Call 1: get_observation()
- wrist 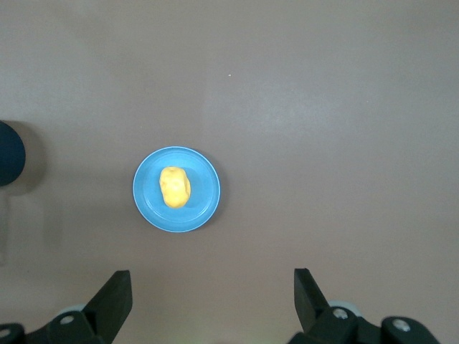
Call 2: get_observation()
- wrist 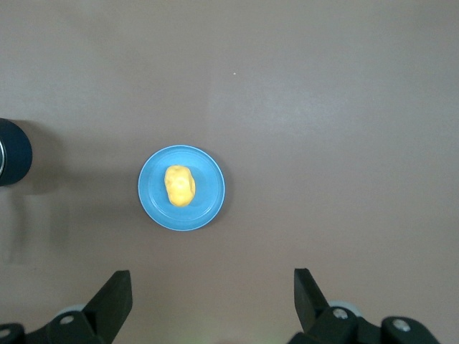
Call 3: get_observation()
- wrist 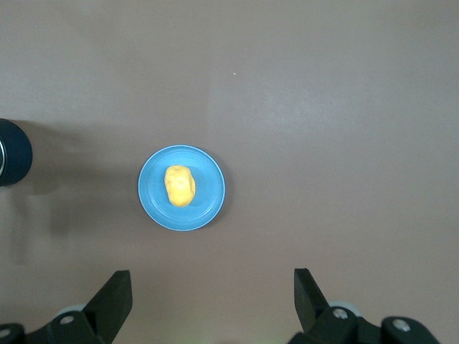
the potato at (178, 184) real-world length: 9.3 cm.
